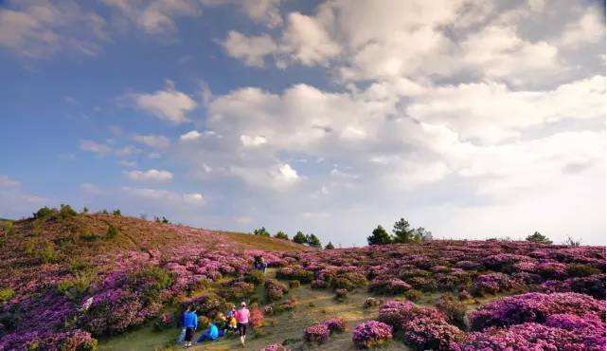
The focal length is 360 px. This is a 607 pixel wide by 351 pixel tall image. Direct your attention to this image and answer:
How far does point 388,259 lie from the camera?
36.2 m

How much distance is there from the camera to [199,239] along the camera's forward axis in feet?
177

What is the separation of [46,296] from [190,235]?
2639 centimetres

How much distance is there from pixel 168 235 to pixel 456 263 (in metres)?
39.5

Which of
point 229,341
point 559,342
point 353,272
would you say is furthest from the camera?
point 353,272

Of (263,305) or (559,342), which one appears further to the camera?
(263,305)

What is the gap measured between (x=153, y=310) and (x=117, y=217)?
38.6 m

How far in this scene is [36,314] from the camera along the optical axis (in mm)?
27234

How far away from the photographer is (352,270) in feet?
103

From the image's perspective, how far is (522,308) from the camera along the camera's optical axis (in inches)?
674

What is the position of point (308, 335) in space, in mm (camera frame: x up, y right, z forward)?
(-8187, 243, 18406)

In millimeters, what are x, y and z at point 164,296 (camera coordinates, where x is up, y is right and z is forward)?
(-8825, -10174, 26219)

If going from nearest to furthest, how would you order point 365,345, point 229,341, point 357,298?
1. point 365,345
2. point 229,341
3. point 357,298

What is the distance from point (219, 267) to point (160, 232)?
23755 mm

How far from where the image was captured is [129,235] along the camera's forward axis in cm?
4819

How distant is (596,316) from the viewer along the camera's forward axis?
15430mm

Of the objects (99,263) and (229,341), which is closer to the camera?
(229,341)

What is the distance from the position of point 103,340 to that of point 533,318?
2431cm

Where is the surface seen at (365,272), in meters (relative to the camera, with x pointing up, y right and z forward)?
(-8.25, 5.31, 30.50)

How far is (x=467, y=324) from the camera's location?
712 inches

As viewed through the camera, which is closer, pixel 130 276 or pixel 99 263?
pixel 130 276

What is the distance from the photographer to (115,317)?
78.0 ft

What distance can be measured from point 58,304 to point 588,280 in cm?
3662
